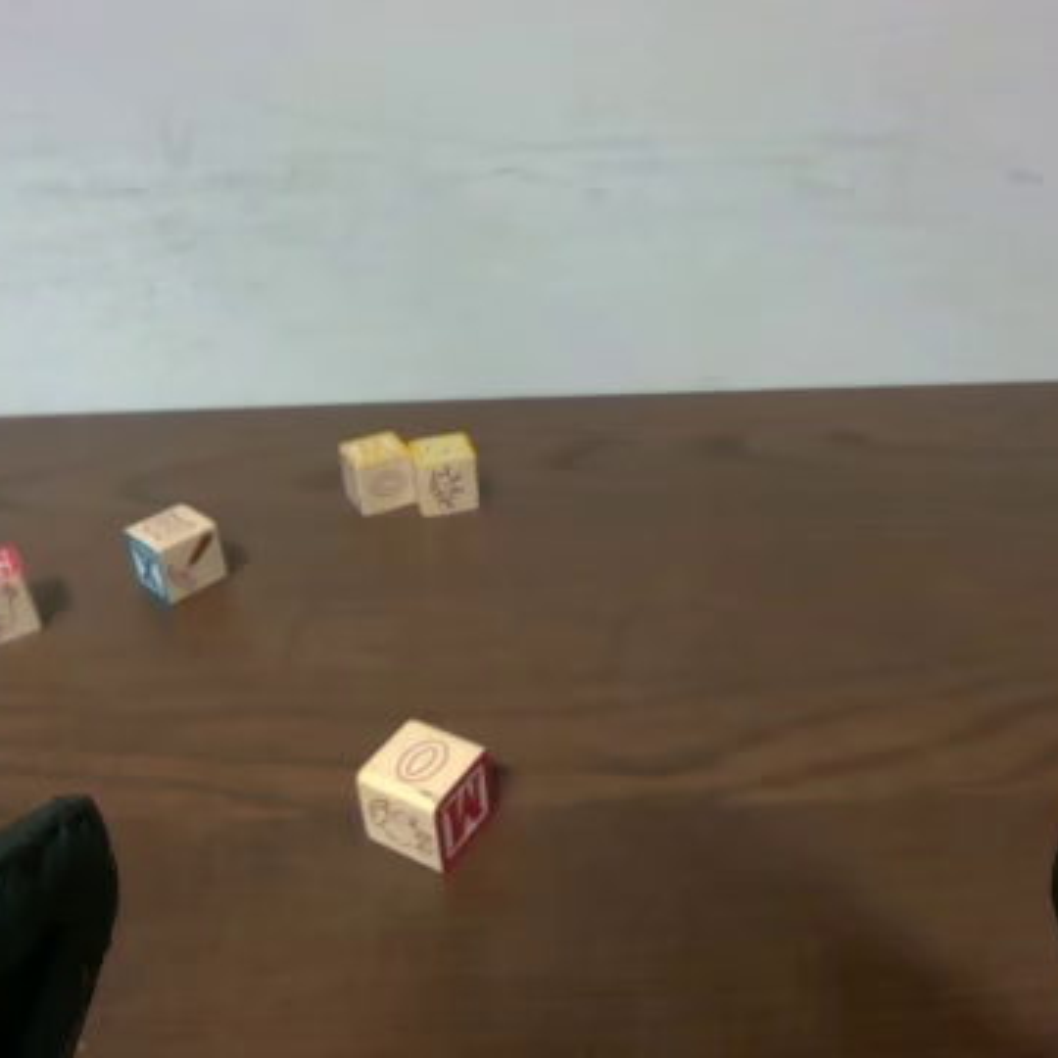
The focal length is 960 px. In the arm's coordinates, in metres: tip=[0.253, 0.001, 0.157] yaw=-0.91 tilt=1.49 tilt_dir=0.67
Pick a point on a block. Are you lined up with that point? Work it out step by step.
Block: at (427, 780)
Spot straight below the gripper: below the image
Error right in the image ≈ -0.049 m
Error up in the image ≈ 0.150 m
Image right, in the arm's axes = (cos(yaw), sin(yaw)) = (cos(-0.91), sin(-0.91)) = (0.614, -0.790)
Image up, in the arm's axes = (-sin(yaw), cos(yaw)) = (0.790, 0.614)
Move = error right * image right + error up * image up = -0.049 * (0.614, -0.790) + 0.150 * (0.790, 0.614) = (0.088, 0.131) m
New position = tip + move = (0.253, 0.001) + (0.088, 0.131) = (0.341, 0.132) m
Distance to move = sqrt(0.088^2 + 0.131^2) = 0.158 m
Lined up (within 0.02 m)? 0.158 >= 0.02, so no
